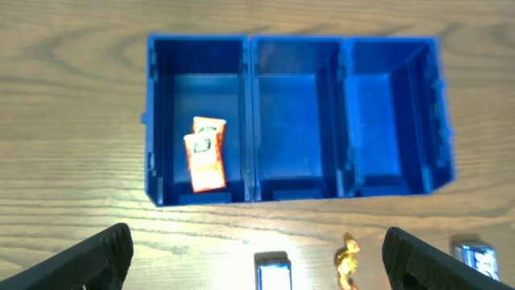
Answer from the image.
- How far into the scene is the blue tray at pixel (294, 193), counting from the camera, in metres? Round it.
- Roughly 0.29 m.
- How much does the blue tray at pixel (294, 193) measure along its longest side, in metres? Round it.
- Around 0.30 m, longest side.
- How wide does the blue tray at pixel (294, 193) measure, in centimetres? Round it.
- Around 17 cm across.
